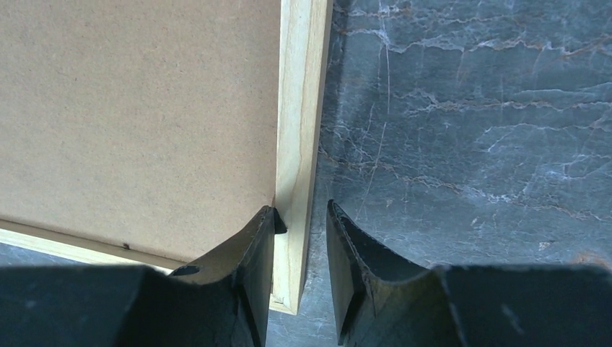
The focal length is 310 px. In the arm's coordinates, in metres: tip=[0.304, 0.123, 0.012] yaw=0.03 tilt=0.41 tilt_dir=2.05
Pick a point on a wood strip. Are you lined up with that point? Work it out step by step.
Wood strip: at (294, 166)
Going straight down, the gripper lands at: (301, 209)
Offset right in the picture: about -0.003 m
Offset up in the picture: about 0.023 m
Picture right, in the arm's axes = (cos(yaw), sin(yaw)) = (cos(0.03), sin(0.03)) = (1.000, 0.030)
Picture up, in the arm's axes = (-sin(yaw), cos(yaw)) = (-0.030, 1.000)
Move = offset right * picture right + offset up * picture up = -0.003 * (1.000, 0.030) + 0.023 * (-0.030, 1.000) = (-0.004, 0.023) m
New position = tip + move = (0.304, 0.123) + (-0.004, 0.023) = (0.300, 0.146) m
Distance to move = sqrt((-0.004)^2 + 0.023^2) = 0.023 m
Lined up (within 0.02 m)? 0.023 >= 0.02, so no
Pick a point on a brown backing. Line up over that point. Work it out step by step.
Brown backing: at (138, 79)
Going straight down, the gripper lands at: (301, 209)
Offset right in the picture: about -0.074 m
Offset up in the picture: about 0.057 m
Picture right, in the arm's axes = (cos(yaw), sin(yaw)) = (cos(0.03), sin(0.03)) = (1.000, 0.030)
Picture up, in the arm's axes = (-sin(yaw), cos(yaw)) = (-0.030, 1.000)
Move = offset right * picture right + offset up * picture up = -0.074 * (1.000, 0.030) + 0.057 * (-0.030, 1.000) = (-0.076, 0.055) m
New position = tip + move = (0.304, 0.123) + (-0.076, 0.055) = (0.228, 0.178) m
Distance to move = sqrt((-0.076)^2 + 0.055^2) = 0.094 m
Lined up already (within 0.02 m)? 0.094 >= 0.02, so no
